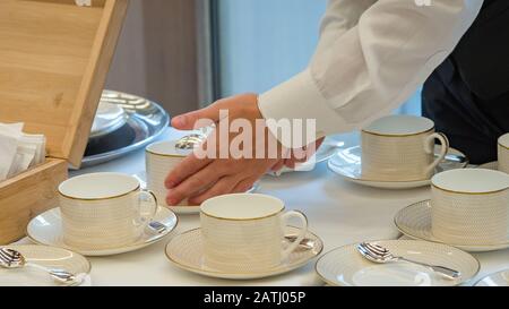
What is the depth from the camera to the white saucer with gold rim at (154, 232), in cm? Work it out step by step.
Edge pixels: (26, 229), (175, 228)
Actual size parallel to the image plane ≈ 14.7 cm
Size in pixels = sqrt((175 - 26)^2 + (229 - 228)^2) = 149 px
Focal length ≈ 1360 px
Distance from the camera = focal length * actual size / size in pixels = 1360 * 14.7 / 149 = 134.2 cm
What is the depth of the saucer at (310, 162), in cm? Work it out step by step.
Edge pixels: (276, 176), (337, 140)
Actual size parallel to the image plane ≈ 8.2 cm
Size in pixels = sqrt((337 - 276)^2 + (176 - 140)^2) = 71 px
Distance from the camera = focal length * actual size / size in pixels = 1360 * 8.2 / 71 = 157.1 cm
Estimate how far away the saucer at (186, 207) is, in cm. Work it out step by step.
Edge pixels: (134, 174), (258, 187)
Actual size parallel to the image plane ≈ 12.9 cm
Size in pixels = sqrt((258 - 134)^2 + (187 - 174)^2) = 125 px
Distance from the camera = focal length * actual size / size in pixels = 1360 * 12.9 / 125 = 140.4 cm
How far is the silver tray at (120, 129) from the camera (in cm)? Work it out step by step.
Edge pixels: (108, 89), (77, 170)
Actual size parallel to the image plane ≈ 10.6 cm
Size in pixels = sqrt((108 - 77)^2 + (170 - 89)^2) = 87 px
Distance from the camera = focal length * actual size / size in pixels = 1360 * 10.6 / 87 = 165.7 cm
